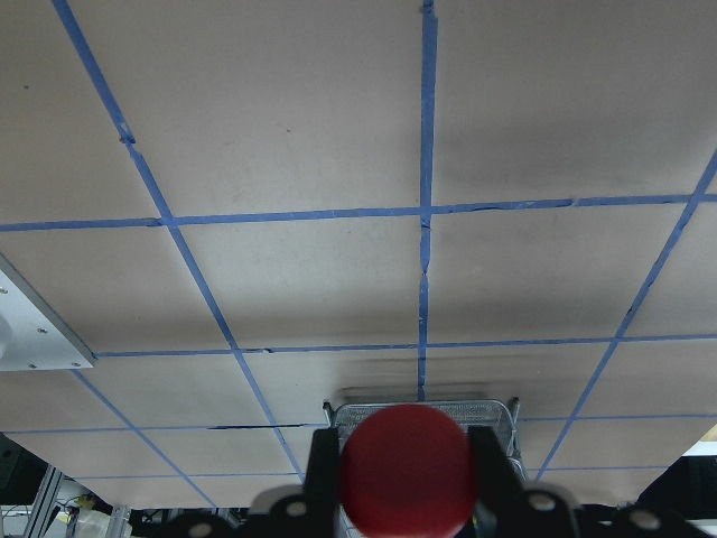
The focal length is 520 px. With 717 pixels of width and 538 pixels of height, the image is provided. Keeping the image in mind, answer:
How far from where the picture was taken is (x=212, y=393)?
770 mm

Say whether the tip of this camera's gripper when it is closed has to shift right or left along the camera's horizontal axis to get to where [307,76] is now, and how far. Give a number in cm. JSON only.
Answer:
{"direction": "left", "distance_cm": 5.1}

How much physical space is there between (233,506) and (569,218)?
3.535 ft

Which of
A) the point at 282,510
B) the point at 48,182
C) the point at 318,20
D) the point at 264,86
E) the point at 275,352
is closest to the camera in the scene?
the point at 282,510

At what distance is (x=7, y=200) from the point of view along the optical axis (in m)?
0.471

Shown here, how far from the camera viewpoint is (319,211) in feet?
1.570

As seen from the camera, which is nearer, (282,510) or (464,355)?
(282,510)

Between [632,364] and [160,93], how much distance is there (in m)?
0.647

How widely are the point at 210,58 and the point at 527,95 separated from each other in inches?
9.08

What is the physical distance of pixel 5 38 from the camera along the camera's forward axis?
0.354m

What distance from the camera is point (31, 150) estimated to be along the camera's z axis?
428 millimetres

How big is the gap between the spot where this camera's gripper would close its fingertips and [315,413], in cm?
68.5

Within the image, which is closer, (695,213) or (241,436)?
(695,213)

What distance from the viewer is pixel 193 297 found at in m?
0.585

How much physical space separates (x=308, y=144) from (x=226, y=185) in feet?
0.287

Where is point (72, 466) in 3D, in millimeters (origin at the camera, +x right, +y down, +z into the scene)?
(-573, 388, 1026)

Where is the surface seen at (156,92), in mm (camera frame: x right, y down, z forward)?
(-152, -133, 386)

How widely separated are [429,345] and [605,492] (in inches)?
29.34

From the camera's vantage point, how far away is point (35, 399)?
2.598 feet

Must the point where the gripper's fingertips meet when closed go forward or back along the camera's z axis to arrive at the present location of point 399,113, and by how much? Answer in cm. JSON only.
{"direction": "forward", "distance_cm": 23.8}

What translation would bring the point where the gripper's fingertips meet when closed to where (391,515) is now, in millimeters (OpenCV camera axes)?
(-5, 4, -28)

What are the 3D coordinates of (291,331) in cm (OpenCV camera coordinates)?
(-8.5, 7.4, 63.7)

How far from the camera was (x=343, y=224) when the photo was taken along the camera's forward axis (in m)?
0.493

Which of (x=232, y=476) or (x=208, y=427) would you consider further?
(x=232, y=476)

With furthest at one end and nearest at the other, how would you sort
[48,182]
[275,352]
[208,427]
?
[208,427] → [275,352] → [48,182]

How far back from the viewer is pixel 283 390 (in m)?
0.761
